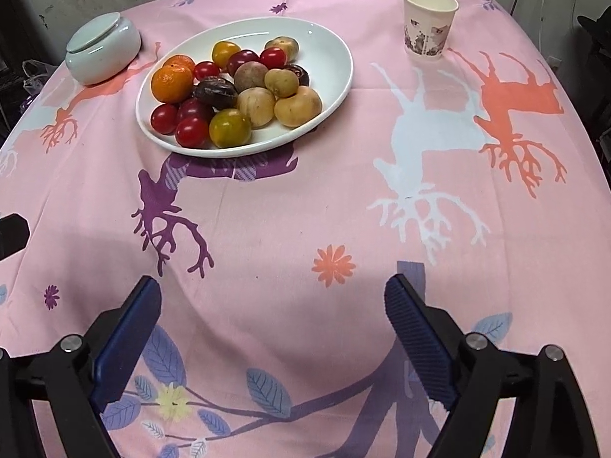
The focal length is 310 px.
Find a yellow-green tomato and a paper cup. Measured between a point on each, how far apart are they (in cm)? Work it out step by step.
Yellow-green tomato: at (229, 128), depth ≈ 26.9 cm
Paper cup: at (427, 22), depth ≈ 28.6 cm
Offset across the image ≈ 26.0 cm
Depth offset = 28.6 - 26.9 = 1.7 cm
Straight-line distance = √(offset across the image² + depth offset²) = √(26.0² + 1.7²) = 26.1 cm
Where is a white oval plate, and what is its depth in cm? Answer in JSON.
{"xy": [329, 41], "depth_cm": 34.4}
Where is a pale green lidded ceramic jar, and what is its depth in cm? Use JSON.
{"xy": [103, 47], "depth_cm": 38.7}
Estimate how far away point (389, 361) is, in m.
0.190
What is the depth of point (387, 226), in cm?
24.3
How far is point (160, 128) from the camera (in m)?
0.305
